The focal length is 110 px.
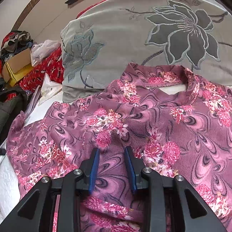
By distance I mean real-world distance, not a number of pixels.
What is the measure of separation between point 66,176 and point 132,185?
0.162ft

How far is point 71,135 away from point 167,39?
0.233 metres

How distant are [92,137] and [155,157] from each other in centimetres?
7.2

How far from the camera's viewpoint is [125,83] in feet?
0.587

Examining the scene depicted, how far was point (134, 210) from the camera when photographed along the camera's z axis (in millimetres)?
62

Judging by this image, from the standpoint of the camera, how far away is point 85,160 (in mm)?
92

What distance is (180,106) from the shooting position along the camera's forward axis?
123 mm

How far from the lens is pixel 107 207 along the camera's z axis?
6.4cm

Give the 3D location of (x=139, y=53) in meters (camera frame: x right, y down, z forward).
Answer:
(0.048, -0.124, 0.188)

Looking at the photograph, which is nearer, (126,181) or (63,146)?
(126,181)

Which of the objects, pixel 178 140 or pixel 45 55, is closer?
pixel 178 140

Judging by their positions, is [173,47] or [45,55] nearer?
[173,47]

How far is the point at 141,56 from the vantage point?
18.9 cm

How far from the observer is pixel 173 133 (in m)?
0.105

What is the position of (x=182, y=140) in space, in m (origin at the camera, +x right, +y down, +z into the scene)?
(0.070, 0.024, 0.098)

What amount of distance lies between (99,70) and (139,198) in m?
0.236

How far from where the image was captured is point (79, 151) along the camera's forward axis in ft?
0.364
